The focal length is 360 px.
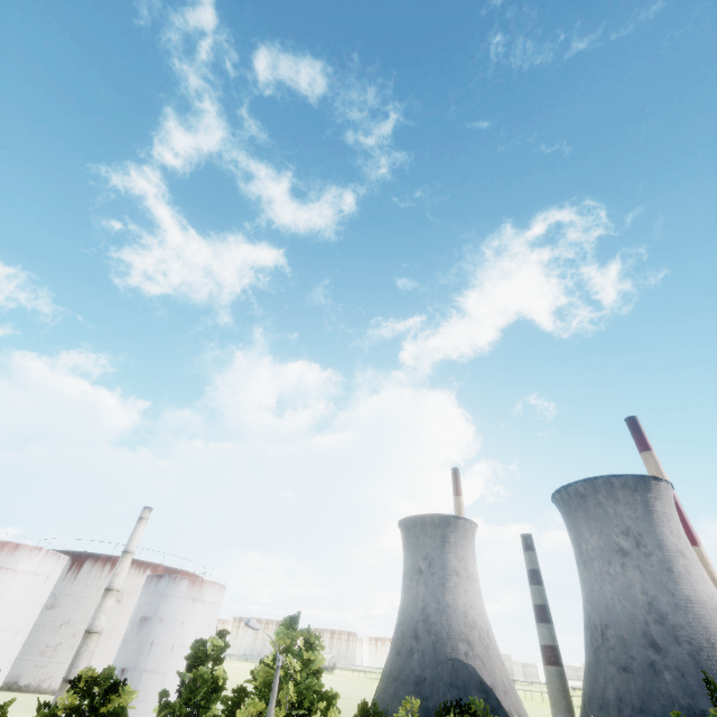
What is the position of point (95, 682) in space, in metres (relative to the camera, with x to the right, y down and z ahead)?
(-20.48, 25.29, 27.95)

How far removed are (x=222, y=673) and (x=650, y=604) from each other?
2897 inches

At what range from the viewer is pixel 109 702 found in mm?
26953

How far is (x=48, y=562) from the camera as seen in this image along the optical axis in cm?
4778

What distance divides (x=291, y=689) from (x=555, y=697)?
87.9m

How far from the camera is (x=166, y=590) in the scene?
55375 mm

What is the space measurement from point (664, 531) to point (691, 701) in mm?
26819

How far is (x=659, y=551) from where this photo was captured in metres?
68.2

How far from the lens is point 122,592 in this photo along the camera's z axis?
7831 cm

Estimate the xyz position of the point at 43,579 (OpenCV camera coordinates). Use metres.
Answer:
(-41.40, 29.05, 47.06)

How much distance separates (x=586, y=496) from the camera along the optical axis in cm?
7925

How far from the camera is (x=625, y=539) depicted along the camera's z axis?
7125 cm

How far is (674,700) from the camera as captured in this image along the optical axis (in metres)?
53.8

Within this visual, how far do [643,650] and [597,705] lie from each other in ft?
40.9

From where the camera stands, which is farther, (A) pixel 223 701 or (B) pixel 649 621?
(B) pixel 649 621

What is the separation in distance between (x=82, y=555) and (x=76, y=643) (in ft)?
53.8

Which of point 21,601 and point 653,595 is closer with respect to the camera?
point 21,601

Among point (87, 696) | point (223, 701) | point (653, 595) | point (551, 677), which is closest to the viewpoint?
point (223, 701)

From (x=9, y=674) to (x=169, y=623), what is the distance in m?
44.3

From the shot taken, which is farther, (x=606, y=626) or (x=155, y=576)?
(x=606, y=626)

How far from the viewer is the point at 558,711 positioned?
7381 centimetres

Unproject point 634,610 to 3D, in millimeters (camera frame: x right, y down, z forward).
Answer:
(49396, 44988, 64125)

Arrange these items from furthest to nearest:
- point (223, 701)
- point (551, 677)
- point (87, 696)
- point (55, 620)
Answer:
1. point (551, 677)
2. point (55, 620)
3. point (87, 696)
4. point (223, 701)
